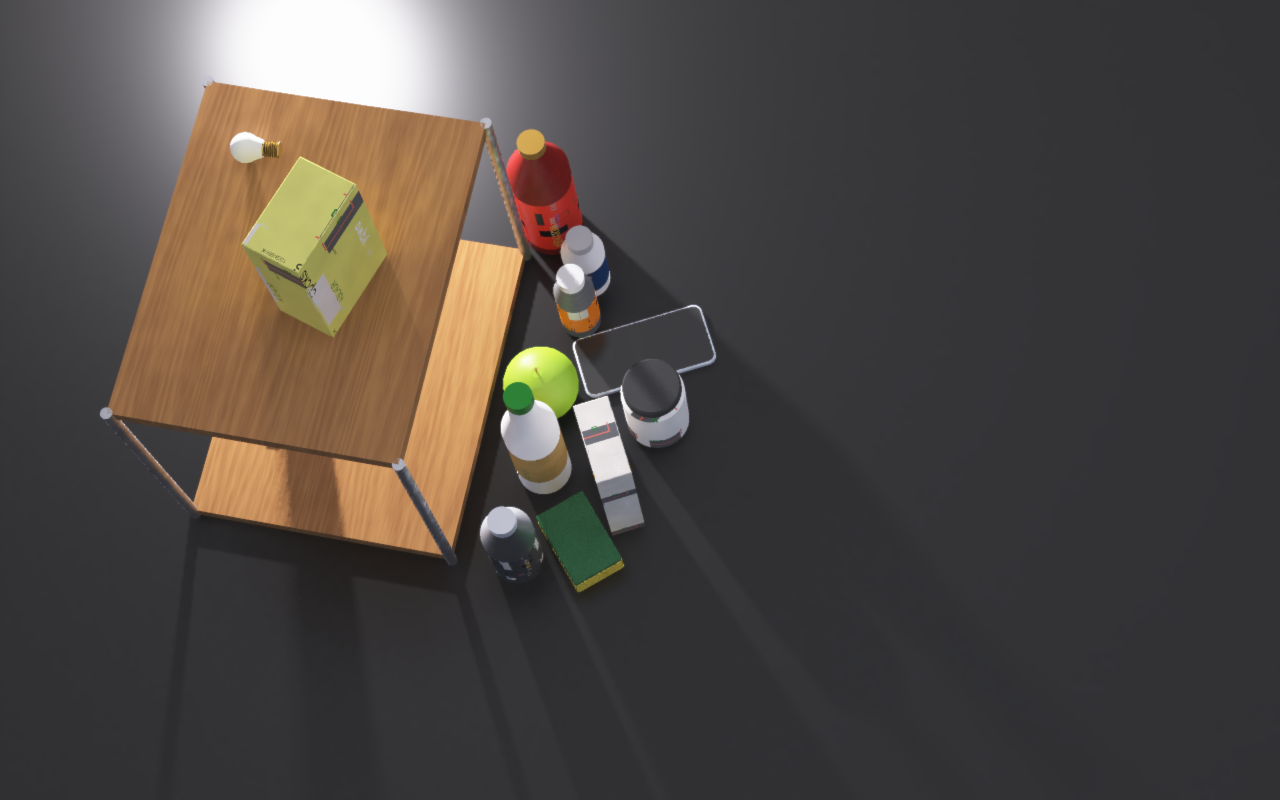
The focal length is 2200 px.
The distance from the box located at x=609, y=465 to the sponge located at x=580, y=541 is 0.16 m.
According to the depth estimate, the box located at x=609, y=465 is 2.24 m from the camera.
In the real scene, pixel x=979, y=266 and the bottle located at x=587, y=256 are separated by 0.45 m, point to point.
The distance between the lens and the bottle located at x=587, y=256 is 2.43 m.
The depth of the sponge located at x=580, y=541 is 2.38 m.
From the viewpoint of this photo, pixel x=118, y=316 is 2.55 m away.
